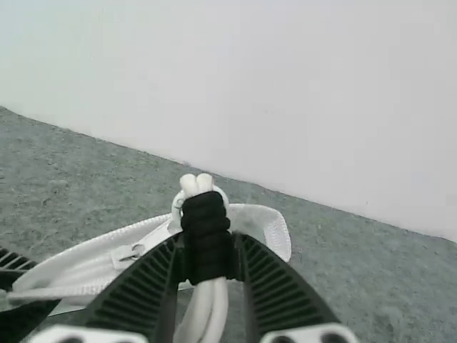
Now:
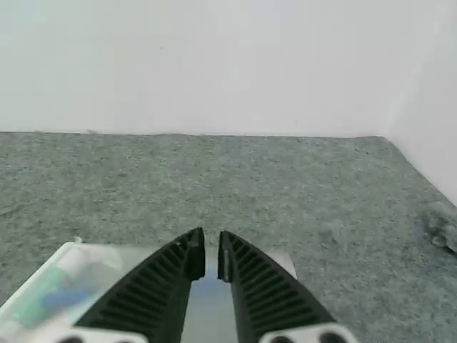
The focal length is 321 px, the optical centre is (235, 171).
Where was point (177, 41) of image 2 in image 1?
[281, 108]
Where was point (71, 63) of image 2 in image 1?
[192, 106]
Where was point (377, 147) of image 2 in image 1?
[446, 251]
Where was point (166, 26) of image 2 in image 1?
[276, 94]
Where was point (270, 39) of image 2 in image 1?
[362, 124]
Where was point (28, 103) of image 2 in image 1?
[147, 128]
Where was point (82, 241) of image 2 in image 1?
hidden
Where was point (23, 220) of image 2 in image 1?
[122, 219]
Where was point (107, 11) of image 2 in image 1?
[234, 73]
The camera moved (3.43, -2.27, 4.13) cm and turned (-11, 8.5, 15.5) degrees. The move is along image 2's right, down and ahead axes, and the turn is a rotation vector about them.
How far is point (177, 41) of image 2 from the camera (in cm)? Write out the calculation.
Match in image 1: (281, 108)
Lens distortion: small
With the camera's turn undone = (281, 108) rotated by (11, -8.5, -15.5) degrees = (207, 38)
Disparity in x = 207 - 177 = 30 px
Pixels from centre = 207 - 235 = -28 px
Depth = (focal length * move right - pixels from centre * move ahead) / disparity = (321 * 3.43 - (-28) * 4.13) / 30 = (1101.03 - (-115.64)) / 30 = 1216.67 / 30 = 40.6 cm
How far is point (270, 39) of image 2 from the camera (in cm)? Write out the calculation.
Match in image 1: (362, 124)
Lens distortion: small
With the camera's turn undone = (362, 124) rotated by (11, -8.5, -15.5) degrees = (290, 36)
Disparity in x = 290 - 270 = 20 px
Pixels from centre = 290 - 235 = 55 px
Depth = (focal length * move right - pixels from centre * move ahead) / disparity = (321 * 3.43 - 55 * 4.13) / 20 = (1101.03 - 227.15) / 20 = 873.88 / 20 = 43.7 cm
